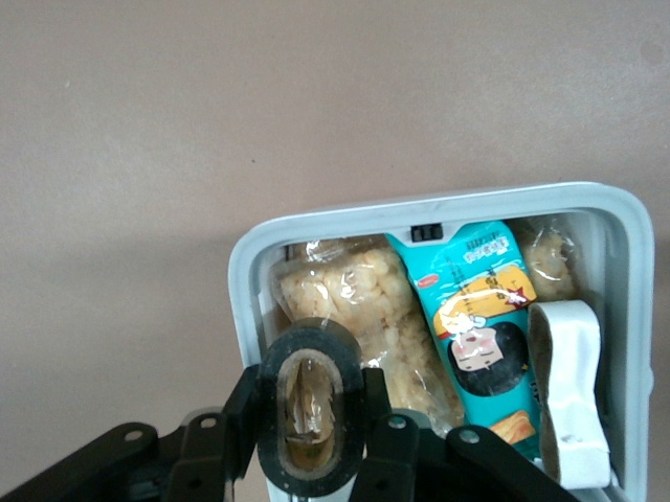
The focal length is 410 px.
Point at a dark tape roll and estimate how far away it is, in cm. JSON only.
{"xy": [308, 468], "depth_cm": 13.7}
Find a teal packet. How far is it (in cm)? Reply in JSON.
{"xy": [471, 281], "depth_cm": 16.9}
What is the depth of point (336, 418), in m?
0.137
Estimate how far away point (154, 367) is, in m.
0.291
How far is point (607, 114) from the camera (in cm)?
23.8
